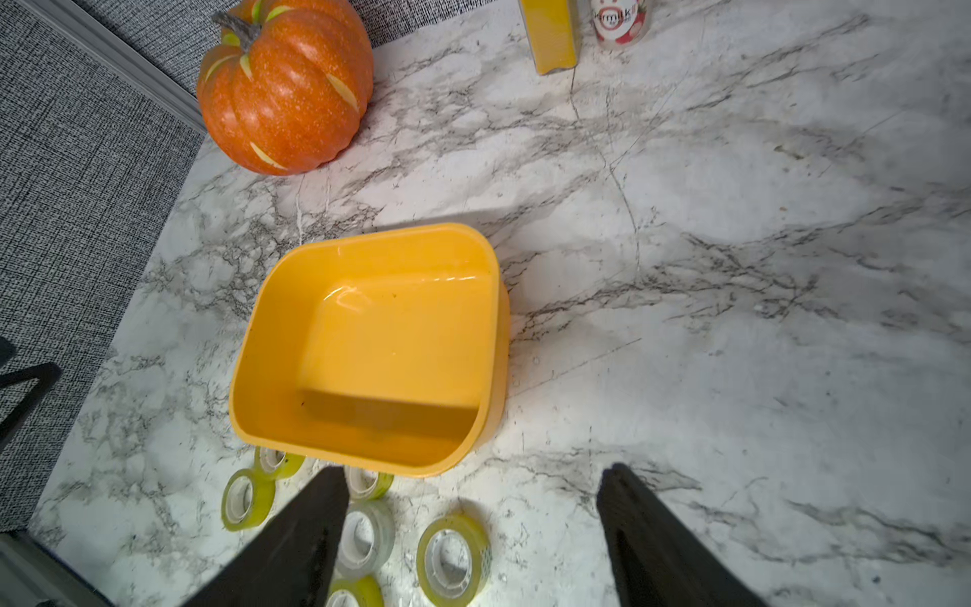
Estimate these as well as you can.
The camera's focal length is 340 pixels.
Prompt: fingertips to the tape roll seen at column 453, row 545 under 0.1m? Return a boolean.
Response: False

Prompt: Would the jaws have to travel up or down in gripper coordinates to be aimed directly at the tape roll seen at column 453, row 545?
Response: Down

